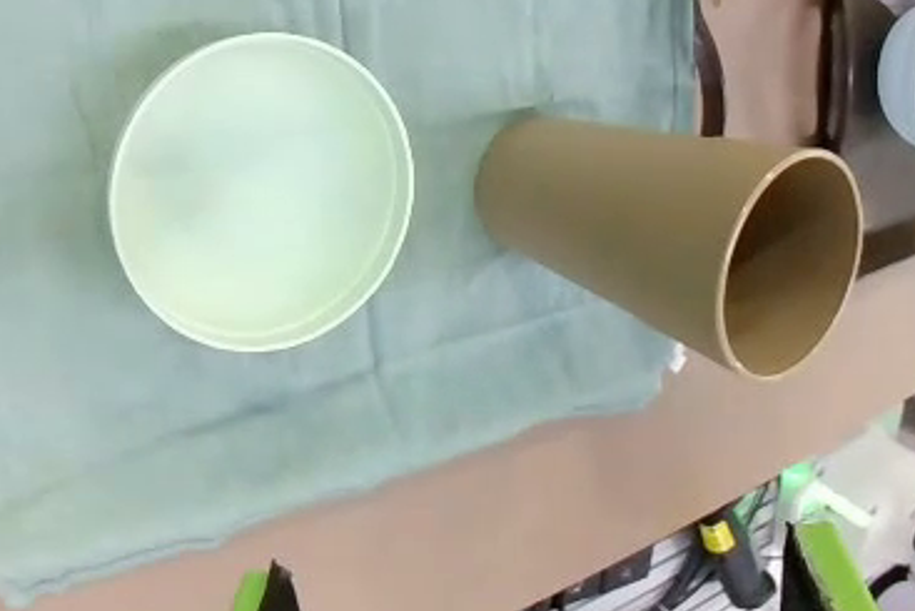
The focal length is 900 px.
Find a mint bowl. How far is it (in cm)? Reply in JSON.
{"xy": [258, 190], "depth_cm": 34.2}
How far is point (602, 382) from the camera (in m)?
0.485
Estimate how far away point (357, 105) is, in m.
0.352
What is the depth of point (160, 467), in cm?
35.6
